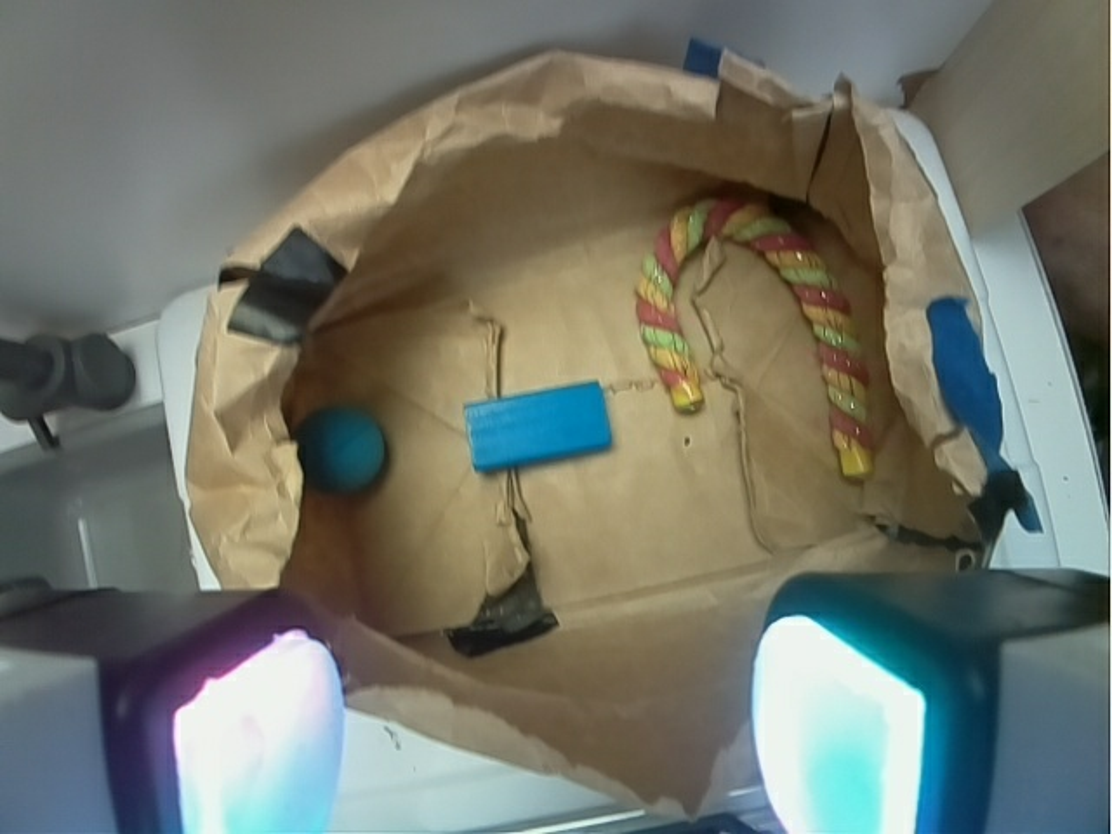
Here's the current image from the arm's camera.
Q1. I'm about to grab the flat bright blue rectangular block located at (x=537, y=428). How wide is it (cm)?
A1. 3.2 centimeters

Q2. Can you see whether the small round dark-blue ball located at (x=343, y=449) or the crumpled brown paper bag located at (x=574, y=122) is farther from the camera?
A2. The small round dark-blue ball

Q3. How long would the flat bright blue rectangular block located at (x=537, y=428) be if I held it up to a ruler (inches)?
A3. 2.5 inches

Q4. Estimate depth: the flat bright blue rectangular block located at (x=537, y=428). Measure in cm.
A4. 25.5 centimeters

